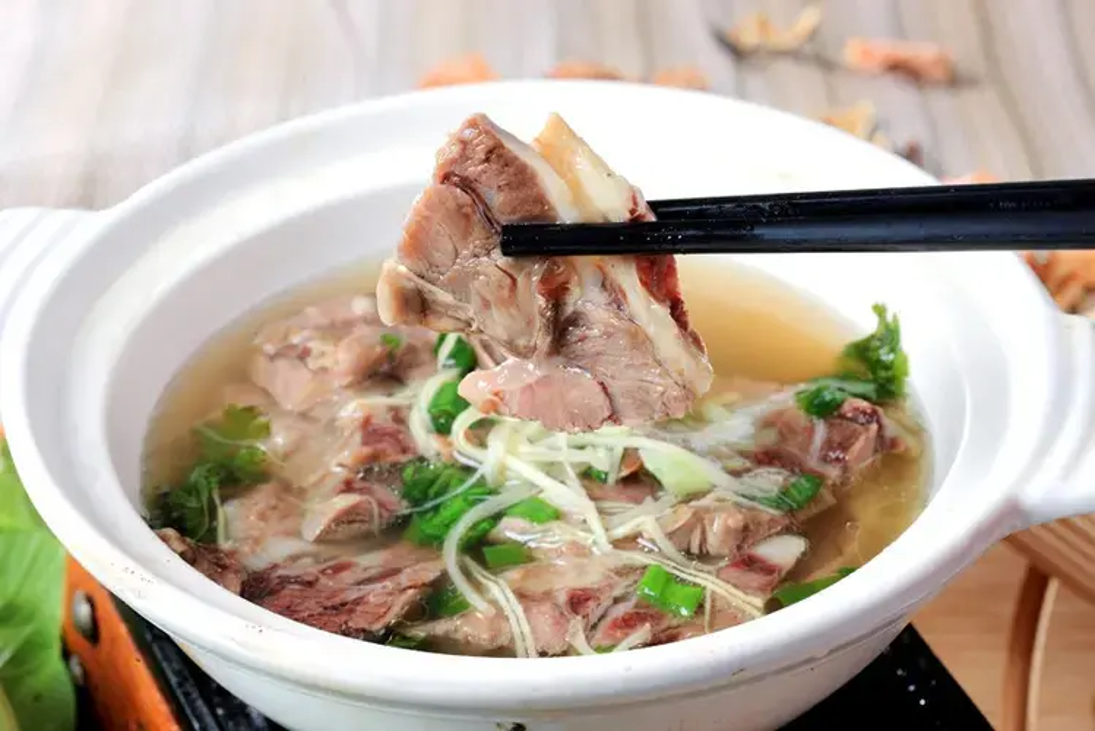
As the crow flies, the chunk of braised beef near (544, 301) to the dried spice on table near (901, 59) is 34.0 cm.
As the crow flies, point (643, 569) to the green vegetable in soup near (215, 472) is 10.5 cm.
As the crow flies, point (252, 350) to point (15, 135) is 22.9 cm.
